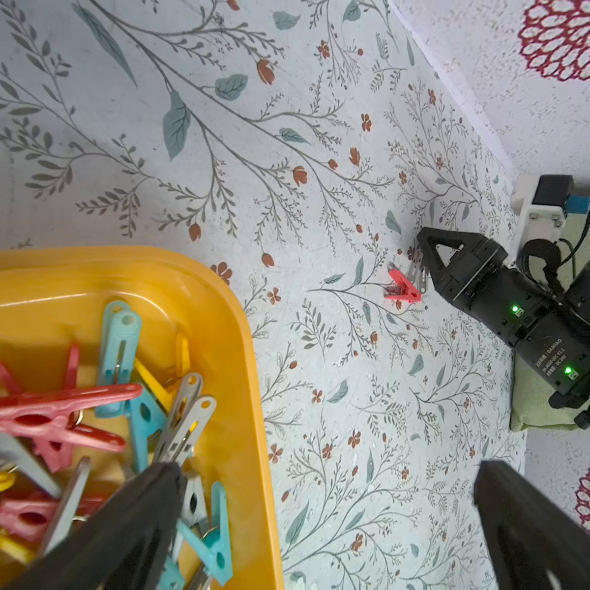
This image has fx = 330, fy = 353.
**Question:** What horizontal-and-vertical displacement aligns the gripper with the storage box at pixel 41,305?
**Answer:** I'd say 143 millimetres left and 11 millimetres up.

